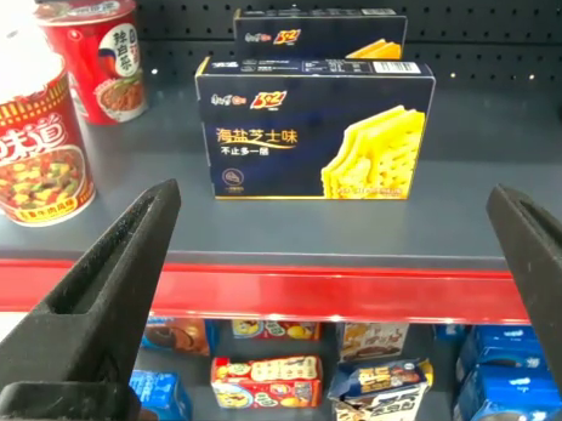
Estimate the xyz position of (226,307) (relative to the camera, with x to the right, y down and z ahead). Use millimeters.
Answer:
(-39, 70, 287)

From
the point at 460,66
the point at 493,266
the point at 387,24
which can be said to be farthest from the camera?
the point at 460,66

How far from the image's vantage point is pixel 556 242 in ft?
0.317

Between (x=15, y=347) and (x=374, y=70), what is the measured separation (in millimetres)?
252

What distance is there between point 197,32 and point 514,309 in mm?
466

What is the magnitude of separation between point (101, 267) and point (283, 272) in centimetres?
18.9

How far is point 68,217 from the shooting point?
0.313 metres

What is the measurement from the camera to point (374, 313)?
282 mm

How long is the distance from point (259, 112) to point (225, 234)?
90 millimetres

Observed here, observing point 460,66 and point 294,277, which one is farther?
point 460,66

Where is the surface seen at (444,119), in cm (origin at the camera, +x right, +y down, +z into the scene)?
(17.6, -9.8, 41.7)

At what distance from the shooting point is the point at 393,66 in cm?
27.0

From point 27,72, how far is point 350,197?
0.795 feet

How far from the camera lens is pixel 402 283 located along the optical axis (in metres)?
0.268

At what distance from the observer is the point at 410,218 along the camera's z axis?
0.296 meters

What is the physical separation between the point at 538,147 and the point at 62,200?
424mm

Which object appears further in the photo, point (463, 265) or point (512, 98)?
point (512, 98)

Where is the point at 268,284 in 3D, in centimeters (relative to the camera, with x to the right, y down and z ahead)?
(-0.8, 5.2, 27.6)

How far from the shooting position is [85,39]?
15.21 inches

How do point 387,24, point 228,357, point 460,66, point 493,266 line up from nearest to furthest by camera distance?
1. point 493,266
2. point 387,24
3. point 460,66
4. point 228,357

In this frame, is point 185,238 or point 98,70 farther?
point 98,70

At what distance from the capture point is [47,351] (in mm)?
70

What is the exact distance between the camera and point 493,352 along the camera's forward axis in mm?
512
